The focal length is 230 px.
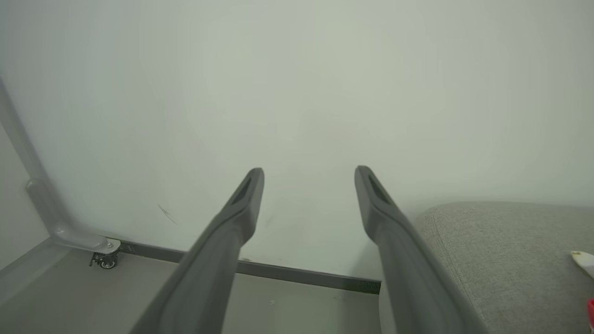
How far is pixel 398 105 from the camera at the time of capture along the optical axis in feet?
1.15

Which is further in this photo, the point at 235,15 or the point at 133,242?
the point at 133,242

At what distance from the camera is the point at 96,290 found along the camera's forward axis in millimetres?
559

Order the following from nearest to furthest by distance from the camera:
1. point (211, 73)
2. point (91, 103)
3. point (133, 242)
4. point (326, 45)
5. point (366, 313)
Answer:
point (326, 45)
point (211, 73)
point (91, 103)
point (366, 313)
point (133, 242)

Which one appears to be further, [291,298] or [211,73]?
[291,298]

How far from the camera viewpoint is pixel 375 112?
36.1cm

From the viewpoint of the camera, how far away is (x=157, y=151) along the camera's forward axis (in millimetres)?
481

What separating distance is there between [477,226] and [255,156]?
0.36m

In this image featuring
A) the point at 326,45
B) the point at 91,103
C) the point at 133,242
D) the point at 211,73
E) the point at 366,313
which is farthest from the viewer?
the point at 133,242

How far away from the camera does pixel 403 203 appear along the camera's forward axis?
0.43m

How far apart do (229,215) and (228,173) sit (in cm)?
40.9

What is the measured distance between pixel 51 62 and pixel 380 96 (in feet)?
2.05

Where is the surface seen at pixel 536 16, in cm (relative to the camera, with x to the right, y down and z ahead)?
(29.9, -18.5, 26.5)

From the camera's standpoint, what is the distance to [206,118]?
424 millimetres

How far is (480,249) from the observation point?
0.832ft

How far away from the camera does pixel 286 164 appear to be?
440 millimetres

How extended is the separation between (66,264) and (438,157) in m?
0.97

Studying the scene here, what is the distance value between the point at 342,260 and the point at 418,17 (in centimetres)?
48.6

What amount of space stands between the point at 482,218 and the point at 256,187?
1.091 ft

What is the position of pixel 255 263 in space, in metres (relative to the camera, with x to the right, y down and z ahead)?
(-0.109, 0.258, 0.600)

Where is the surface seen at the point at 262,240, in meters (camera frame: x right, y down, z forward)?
(-0.082, 0.182, 0.554)

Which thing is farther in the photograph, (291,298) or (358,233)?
(291,298)

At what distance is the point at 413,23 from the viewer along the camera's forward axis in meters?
0.30
